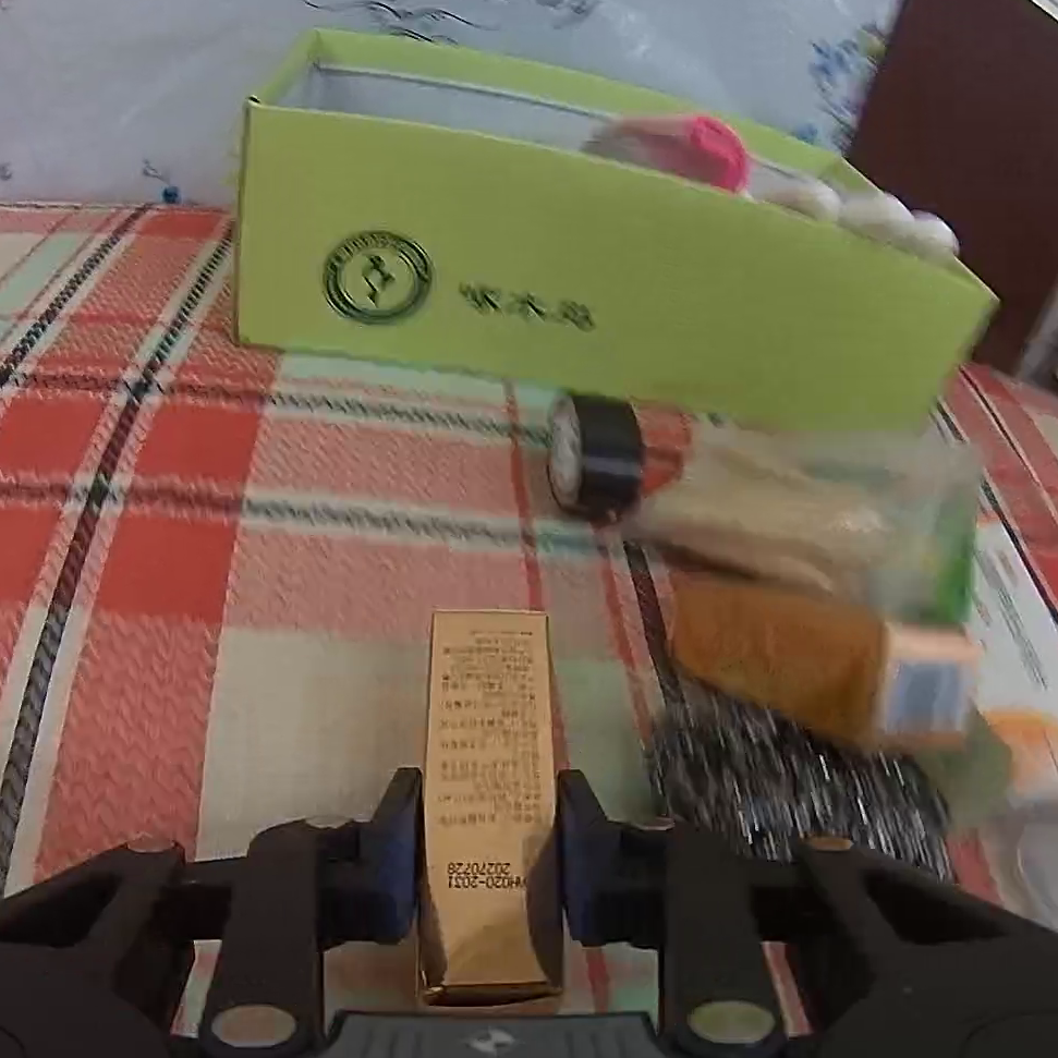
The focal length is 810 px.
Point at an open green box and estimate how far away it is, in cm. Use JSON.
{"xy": [568, 292], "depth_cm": 25.7}
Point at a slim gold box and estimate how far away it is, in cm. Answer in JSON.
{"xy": [491, 782], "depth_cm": 13.1}
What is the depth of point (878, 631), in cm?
13.8
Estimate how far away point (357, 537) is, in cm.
21.6
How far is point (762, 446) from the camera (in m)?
0.24
